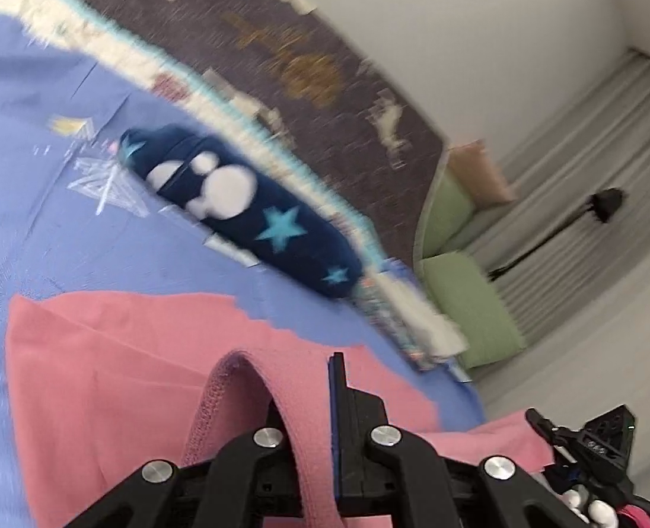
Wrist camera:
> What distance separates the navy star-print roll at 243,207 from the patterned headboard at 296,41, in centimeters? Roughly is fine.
~84 centimeters
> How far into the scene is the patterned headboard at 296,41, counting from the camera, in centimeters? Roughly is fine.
It's 99 centimeters away.
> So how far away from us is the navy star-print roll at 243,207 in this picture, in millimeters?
Maybe 433 millimeters.
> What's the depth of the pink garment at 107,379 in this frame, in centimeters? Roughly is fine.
I'd estimate 18 centimeters.
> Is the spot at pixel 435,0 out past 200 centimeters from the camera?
no
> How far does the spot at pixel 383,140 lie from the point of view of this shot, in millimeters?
Its depth is about 1252 millimeters.
